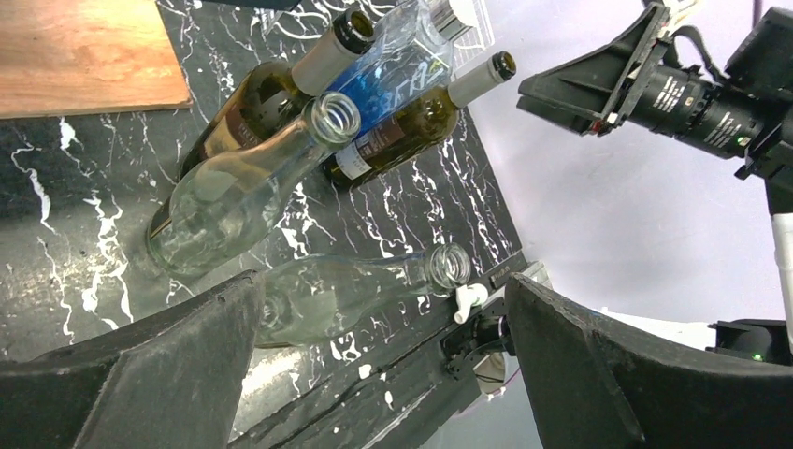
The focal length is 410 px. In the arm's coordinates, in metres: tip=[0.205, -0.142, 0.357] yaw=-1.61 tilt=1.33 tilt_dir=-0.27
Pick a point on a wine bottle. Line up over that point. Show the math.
Wine bottle: at (276, 89)
Spot straight below the gripper: (152, 340)
Error right in the image ≈ 0.007 m
Error up in the image ≈ 0.172 m
Image right, in the arm's axes = (cos(yaw), sin(yaw)) = (cos(-1.61), sin(-1.61)) = (-0.039, -0.999)
Image up, in the arm's axes = (-sin(yaw), cos(yaw)) = (0.999, -0.039)
Move = error right · image right + error up · image up = 0.007 · (-0.039, -0.999) + 0.172 · (0.999, -0.039) = (0.172, -0.014) m
Target = tip + move = (0.205, -0.142) + (0.172, -0.014) = (0.377, -0.156) m
Distance to move = √(0.172² + (-0.014)²) = 0.173 m
Lined up before the move (within 0.02 m)? 0.173 ≥ 0.02, so no
